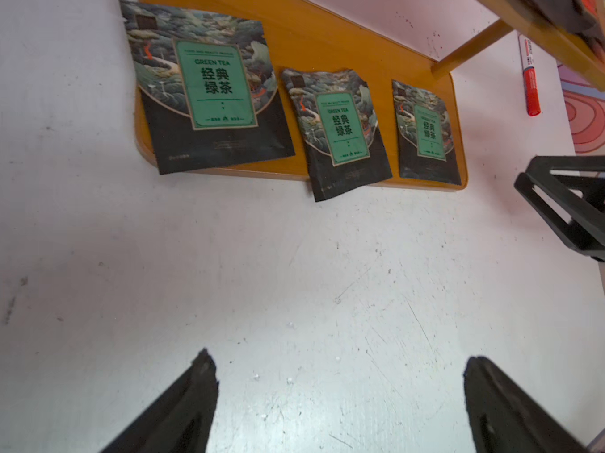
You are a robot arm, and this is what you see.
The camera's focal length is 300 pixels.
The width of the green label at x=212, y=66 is 0.036 m.
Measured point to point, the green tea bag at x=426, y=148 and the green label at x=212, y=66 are 0.189 m apart.
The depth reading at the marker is 0.499 m.
